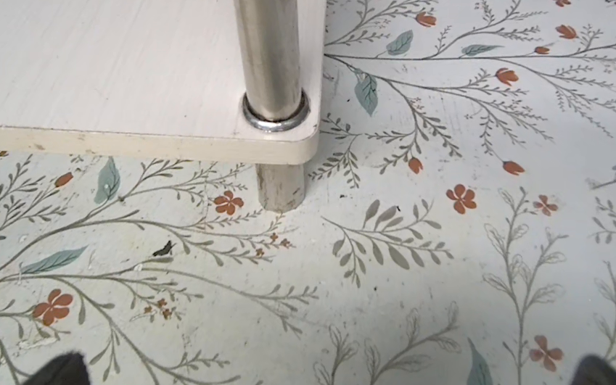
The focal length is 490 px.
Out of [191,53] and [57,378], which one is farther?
[191,53]

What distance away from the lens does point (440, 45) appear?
1.115 ft

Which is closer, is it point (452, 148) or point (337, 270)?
point (337, 270)

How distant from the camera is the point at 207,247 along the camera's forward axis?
257 mm

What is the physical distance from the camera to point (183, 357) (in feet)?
0.75

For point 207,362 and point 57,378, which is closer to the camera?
point 57,378

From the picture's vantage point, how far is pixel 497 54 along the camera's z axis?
13.19 inches

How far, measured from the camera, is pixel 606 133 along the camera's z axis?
11.63 inches

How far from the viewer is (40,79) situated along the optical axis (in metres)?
0.23

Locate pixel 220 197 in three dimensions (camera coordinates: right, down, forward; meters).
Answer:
(-0.047, 0.000, 0.272)

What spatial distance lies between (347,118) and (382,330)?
4.82 inches

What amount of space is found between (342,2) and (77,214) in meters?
0.23

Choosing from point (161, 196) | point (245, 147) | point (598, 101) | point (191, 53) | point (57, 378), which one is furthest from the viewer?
point (598, 101)

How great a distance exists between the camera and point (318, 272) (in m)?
0.25

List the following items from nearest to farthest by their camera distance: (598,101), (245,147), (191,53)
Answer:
1. (245,147)
2. (191,53)
3. (598,101)

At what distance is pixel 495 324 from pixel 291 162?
119 mm

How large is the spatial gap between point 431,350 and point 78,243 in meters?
0.18

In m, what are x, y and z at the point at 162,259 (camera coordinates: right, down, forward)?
(-0.071, 0.029, 0.254)

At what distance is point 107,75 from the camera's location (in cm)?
22.9

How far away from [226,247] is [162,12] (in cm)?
12.0

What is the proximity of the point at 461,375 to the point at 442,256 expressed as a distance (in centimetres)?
5.3

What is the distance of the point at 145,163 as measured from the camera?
28.3cm

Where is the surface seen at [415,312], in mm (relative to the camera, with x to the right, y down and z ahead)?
(51, 51, 240)
